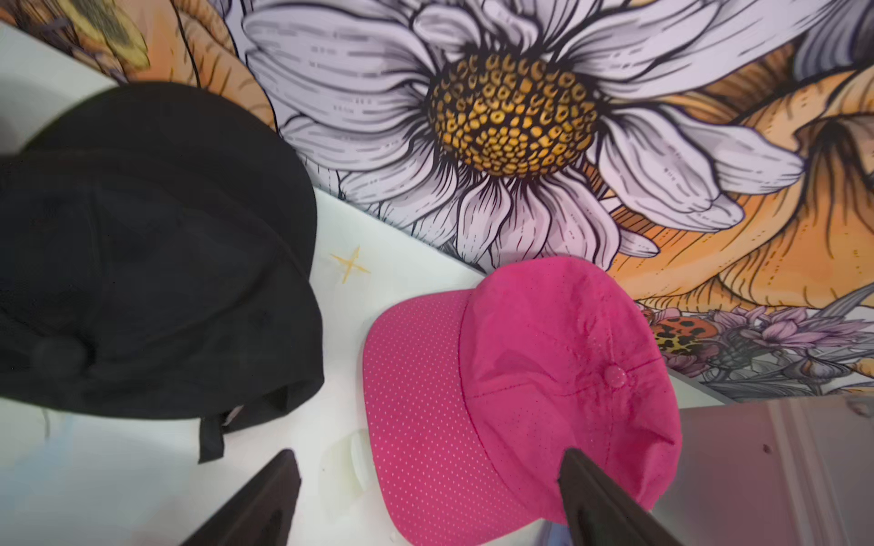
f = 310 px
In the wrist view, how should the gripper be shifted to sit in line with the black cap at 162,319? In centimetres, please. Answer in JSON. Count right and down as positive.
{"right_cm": -12.0, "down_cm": -1.4}
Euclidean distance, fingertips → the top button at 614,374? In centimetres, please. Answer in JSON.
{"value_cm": 18.6}
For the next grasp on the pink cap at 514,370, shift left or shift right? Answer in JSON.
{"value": "right"}
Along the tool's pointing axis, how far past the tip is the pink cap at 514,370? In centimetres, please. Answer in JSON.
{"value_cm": 11.6}
